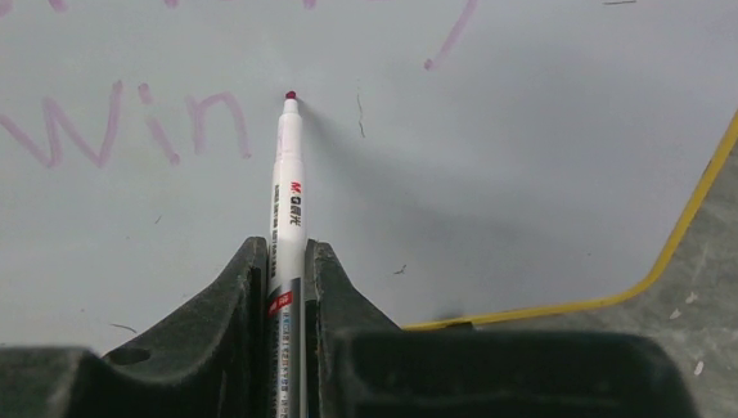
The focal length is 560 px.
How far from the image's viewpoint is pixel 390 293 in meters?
0.275

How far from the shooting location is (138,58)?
6.63 inches

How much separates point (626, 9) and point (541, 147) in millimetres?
58

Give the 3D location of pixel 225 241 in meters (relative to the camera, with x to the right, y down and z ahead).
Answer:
(-0.060, 0.013, 0.230)

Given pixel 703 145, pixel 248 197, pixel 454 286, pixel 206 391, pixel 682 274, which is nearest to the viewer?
pixel 206 391

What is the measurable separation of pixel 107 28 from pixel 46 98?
33 mm

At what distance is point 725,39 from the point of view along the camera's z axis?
212mm

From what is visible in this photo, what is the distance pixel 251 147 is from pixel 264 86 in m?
0.025

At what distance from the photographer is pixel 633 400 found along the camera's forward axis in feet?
0.116

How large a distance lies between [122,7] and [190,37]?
2.2 cm

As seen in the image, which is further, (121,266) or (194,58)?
(121,266)

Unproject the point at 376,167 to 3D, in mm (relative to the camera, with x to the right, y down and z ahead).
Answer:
(2, -16, 218)

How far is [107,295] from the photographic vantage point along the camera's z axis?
0.238 meters

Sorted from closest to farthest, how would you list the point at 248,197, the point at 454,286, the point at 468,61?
1. the point at 468,61
2. the point at 248,197
3. the point at 454,286

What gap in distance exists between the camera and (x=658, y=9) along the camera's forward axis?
0.648 ft

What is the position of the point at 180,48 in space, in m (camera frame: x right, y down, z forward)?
(-0.059, -0.051, 0.169)

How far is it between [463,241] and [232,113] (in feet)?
0.403

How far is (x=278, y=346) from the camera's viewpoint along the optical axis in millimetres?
119

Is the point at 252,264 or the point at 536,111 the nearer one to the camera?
the point at 252,264

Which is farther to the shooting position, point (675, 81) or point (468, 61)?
point (675, 81)

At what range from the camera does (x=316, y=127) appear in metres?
0.200

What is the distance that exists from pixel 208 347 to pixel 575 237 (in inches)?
8.90

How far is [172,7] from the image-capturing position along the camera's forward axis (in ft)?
0.525
